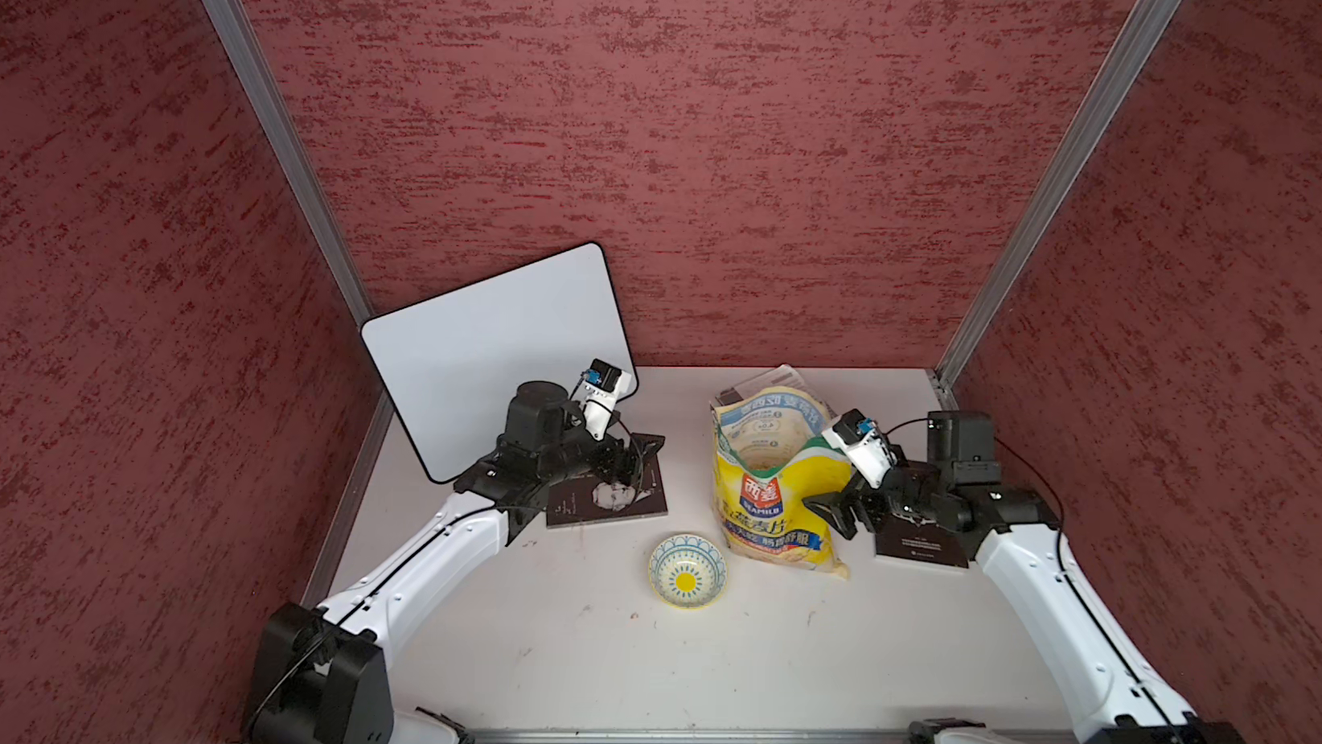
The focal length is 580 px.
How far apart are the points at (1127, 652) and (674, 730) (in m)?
0.545
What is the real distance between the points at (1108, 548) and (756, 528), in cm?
50.9
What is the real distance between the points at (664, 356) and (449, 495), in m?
0.742
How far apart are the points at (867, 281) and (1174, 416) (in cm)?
51.3
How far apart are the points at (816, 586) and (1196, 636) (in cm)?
45.4
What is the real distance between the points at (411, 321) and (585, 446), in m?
0.377
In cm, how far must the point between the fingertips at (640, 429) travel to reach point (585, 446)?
12.5
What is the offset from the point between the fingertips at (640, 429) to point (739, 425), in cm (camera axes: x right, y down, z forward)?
14.8, -0.5, 6.1
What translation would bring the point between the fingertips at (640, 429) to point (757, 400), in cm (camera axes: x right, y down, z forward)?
17.0, -4.3, 4.0
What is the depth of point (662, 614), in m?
0.888
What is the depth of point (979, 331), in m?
1.163
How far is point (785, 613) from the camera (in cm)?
90.0
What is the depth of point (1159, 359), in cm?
76.2
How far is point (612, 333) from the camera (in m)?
1.068
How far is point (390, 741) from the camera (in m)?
0.474
